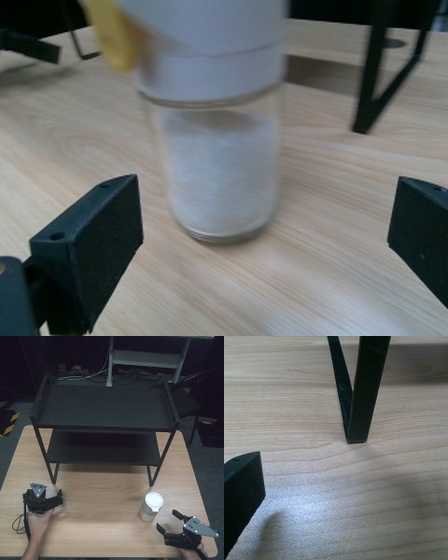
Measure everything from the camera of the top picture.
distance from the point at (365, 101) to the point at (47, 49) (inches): 12.5
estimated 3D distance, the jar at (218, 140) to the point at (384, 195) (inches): 3.6
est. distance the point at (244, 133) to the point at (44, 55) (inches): 12.3
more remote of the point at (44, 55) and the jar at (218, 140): point at (44, 55)
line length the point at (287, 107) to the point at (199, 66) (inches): 5.7
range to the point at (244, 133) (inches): 4.2
